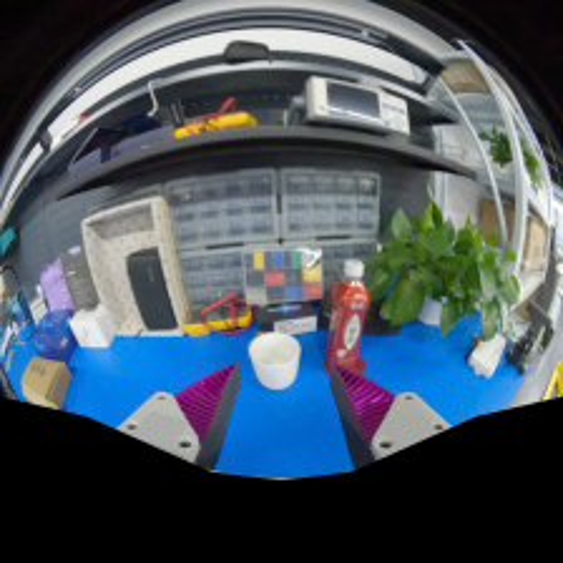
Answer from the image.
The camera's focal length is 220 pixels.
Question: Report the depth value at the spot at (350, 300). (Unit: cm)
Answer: about 33.2 centimetres

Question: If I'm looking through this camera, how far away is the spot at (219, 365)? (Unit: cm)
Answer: about 43.6 centimetres

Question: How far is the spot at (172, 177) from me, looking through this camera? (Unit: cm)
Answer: about 57.5 centimetres

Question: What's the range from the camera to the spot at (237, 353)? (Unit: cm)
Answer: about 47.4 centimetres

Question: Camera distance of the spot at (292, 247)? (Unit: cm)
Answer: about 54.3 centimetres

